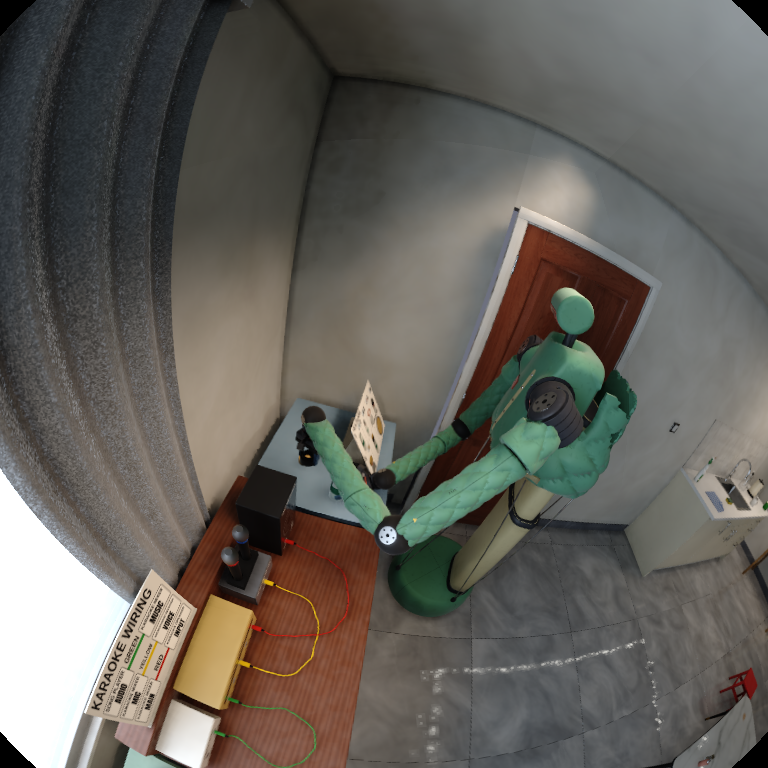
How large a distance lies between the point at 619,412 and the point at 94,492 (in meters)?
1.29

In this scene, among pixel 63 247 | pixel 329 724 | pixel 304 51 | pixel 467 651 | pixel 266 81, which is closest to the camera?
pixel 63 247

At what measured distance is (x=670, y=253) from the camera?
1093mm

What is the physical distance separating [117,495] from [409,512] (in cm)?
70.1

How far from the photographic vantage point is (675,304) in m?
1.22

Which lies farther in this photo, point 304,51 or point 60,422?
point 304,51

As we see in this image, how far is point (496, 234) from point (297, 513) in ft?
4.85

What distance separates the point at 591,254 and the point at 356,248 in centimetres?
111.3

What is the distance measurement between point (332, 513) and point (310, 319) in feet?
3.13

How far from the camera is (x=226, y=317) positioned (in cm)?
95.0

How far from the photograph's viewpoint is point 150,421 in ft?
1.86

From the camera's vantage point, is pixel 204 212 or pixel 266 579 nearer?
pixel 204 212

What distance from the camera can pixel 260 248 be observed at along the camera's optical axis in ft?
3.39

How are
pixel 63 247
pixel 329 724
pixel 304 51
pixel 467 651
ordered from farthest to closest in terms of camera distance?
pixel 467 651 > pixel 304 51 > pixel 329 724 > pixel 63 247

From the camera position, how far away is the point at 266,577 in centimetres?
85.2

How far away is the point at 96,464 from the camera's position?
0.38 metres

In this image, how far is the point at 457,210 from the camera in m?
1.22

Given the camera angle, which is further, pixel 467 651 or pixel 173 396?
pixel 467 651

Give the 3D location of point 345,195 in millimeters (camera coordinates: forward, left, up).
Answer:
(1232, 175, 855)

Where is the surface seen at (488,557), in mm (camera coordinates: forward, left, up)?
(1234, -483, -801)

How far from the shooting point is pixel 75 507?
351mm

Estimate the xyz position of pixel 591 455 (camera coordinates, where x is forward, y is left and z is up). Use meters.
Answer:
(0.822, -0.658, -0.227)

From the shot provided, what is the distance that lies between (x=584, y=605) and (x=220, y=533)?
8.106 ft
